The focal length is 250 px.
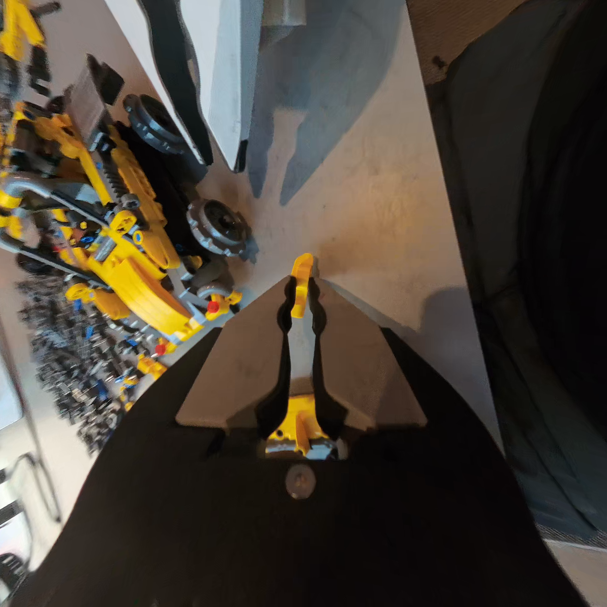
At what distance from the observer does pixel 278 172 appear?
0.520ft

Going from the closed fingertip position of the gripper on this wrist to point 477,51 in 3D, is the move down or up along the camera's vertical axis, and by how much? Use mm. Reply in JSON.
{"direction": "up", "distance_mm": 166}

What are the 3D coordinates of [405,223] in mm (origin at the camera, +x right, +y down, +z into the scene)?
(53, -42, 133)

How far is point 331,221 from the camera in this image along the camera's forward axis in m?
0.149

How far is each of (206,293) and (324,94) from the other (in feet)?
0.431

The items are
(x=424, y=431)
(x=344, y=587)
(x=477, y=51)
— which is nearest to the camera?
(x=344, y=587)

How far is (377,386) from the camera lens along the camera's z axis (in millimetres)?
73

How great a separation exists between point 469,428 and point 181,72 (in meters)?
0.166

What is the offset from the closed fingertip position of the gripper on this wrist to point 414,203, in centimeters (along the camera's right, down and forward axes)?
(5.7, -3.6, -2.2)

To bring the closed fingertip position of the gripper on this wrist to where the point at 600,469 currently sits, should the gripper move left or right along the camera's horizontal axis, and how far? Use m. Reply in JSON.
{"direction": "right", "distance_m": 0.208}

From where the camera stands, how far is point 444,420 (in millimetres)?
64

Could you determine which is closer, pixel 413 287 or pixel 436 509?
pixel 436 509

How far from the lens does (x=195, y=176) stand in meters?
0.186

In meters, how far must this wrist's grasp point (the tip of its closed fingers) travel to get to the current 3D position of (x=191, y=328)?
0.083

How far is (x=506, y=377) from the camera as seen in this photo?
0.644ft

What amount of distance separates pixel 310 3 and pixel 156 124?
0.108 m

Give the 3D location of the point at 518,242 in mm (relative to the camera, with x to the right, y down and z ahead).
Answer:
(147, -42, 174)

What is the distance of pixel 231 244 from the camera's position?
0.508ft

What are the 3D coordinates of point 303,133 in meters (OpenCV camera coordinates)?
(0.000, -0.099, 0.149)

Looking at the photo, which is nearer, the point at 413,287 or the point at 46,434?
the point at 413,287

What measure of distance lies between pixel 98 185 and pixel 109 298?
0.071 metres

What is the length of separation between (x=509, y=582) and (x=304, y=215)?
155 mm

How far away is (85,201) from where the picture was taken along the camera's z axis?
16.2 cm

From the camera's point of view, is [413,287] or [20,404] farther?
[20,404]

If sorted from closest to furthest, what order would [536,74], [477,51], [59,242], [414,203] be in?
1. [414,203]
2. [536,74]
3. [477,51]
4. [59,242]

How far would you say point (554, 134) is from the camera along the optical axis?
0.497 ft

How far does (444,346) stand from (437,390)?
72mm
